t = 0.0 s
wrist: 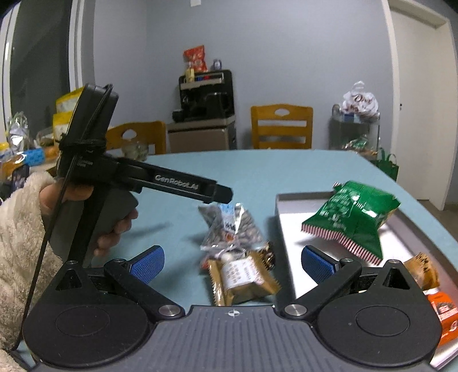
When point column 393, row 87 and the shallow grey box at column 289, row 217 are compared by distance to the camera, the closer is the shallow grey box at column 289, row 217.
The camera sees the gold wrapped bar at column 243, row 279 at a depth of 7.5 in.
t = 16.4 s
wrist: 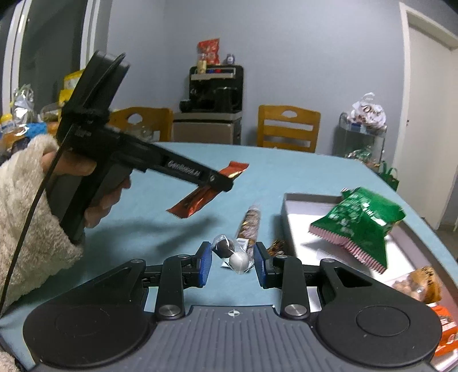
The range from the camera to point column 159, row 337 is 1.8 in.
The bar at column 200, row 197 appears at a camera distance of 9.2 in.
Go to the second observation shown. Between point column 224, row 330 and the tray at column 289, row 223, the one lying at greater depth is the tray at column 289, row 223.
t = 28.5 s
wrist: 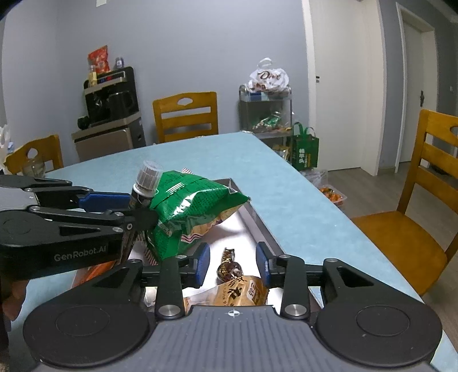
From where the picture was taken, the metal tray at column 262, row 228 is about 8.1 in away.
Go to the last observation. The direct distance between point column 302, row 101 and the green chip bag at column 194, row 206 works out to 62.2 in.
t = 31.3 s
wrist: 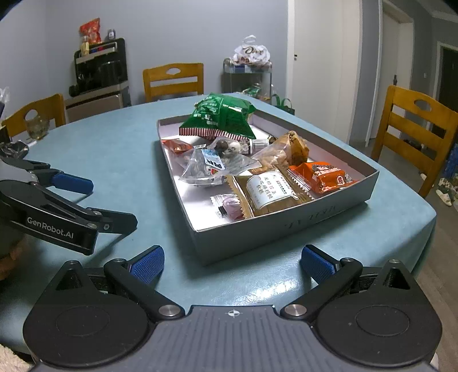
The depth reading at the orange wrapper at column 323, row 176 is 7.6 in.
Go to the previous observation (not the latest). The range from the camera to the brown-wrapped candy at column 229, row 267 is 6.2 in.
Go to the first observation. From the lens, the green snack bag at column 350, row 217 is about 8.5 in away.
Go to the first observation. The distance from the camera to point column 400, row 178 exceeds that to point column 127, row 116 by 9.2 in.
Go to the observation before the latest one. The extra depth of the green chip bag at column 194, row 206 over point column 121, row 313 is 5.7 in.
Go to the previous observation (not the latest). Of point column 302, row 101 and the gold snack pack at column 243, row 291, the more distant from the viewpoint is point column 302, row 101.
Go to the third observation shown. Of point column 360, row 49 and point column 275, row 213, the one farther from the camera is point column 360, row 49.
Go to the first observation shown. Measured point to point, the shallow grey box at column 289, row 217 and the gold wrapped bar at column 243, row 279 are 6.2 in apart.
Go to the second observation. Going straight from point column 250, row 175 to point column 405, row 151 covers 67.1 in.
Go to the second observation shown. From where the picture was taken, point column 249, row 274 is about 8.7 in away.
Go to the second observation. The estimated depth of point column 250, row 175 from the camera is 19.1 in.
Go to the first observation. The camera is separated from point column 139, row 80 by 51.9 in.
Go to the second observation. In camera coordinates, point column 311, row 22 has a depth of 41.2 in.
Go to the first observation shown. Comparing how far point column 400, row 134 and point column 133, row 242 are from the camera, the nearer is point column 133, row 242.
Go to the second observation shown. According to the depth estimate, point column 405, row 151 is 53.1 in from the camera.
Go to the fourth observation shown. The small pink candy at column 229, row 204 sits 7.4 in from the camera.
